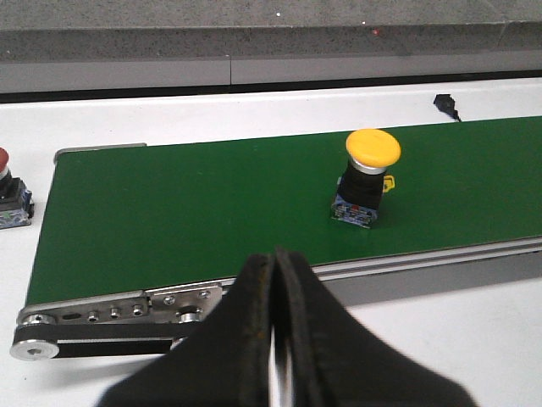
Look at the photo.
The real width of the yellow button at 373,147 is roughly 3.7 centimetres.
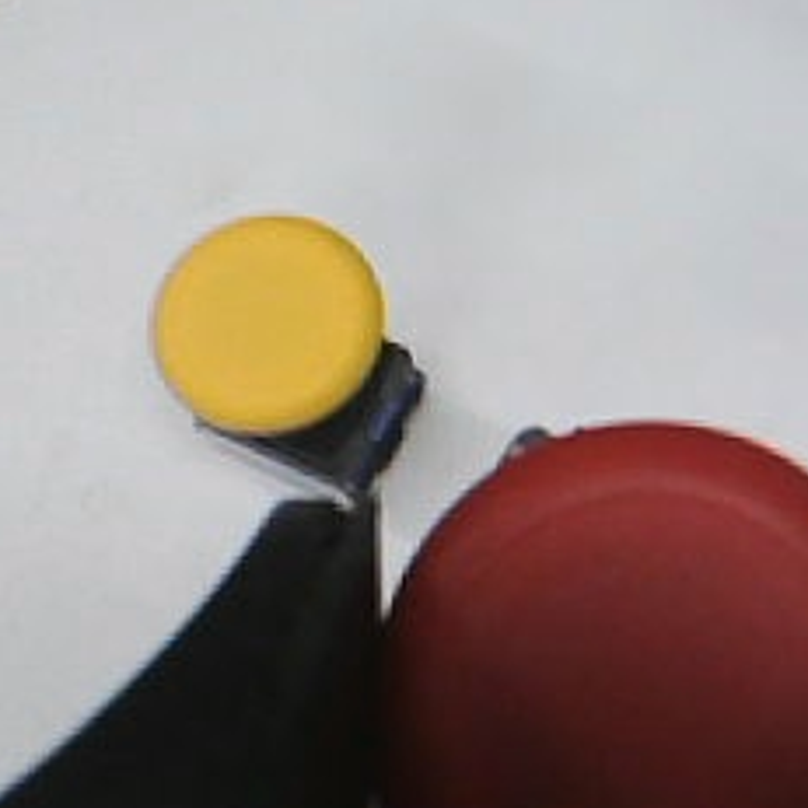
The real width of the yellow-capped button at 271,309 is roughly 3.7 centimetres.
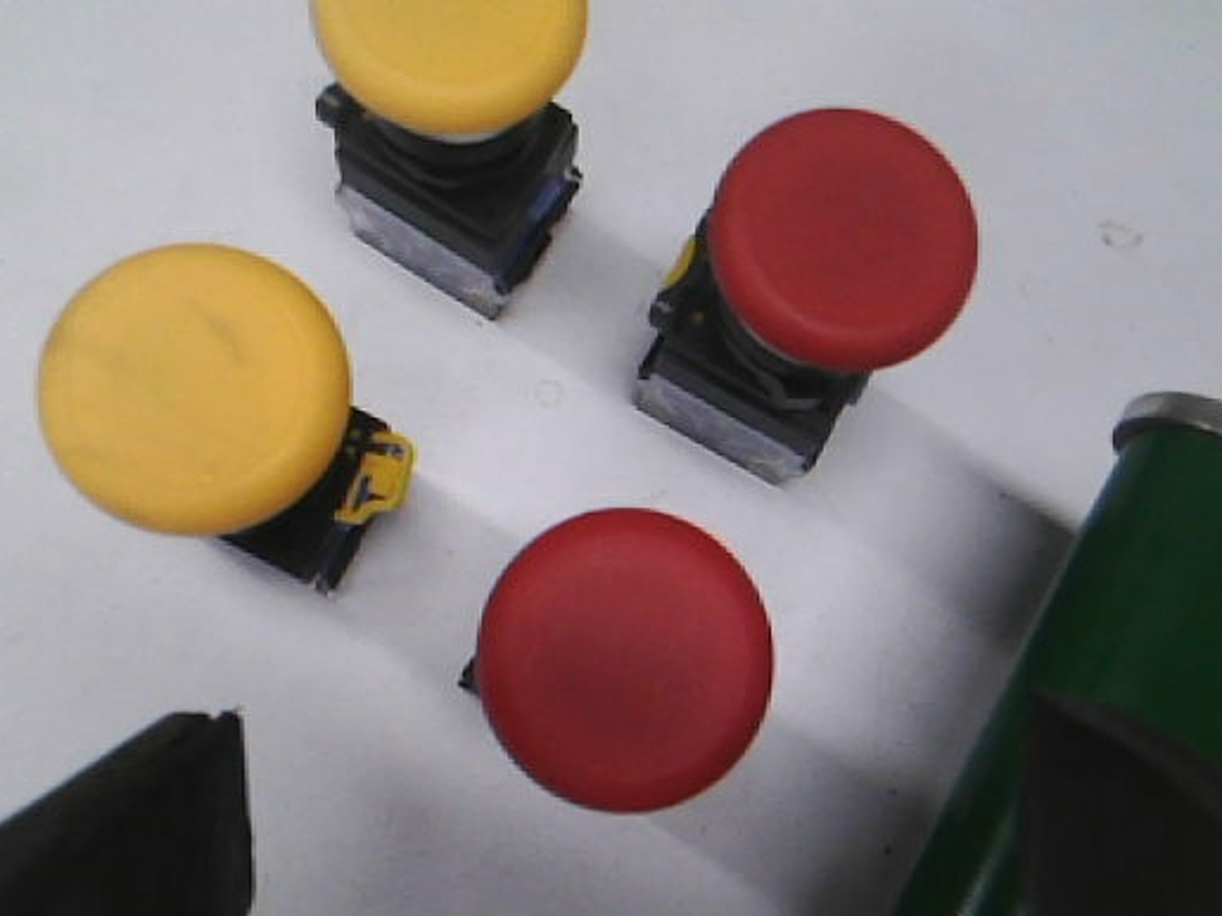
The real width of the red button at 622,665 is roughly 3.8 centimetres.
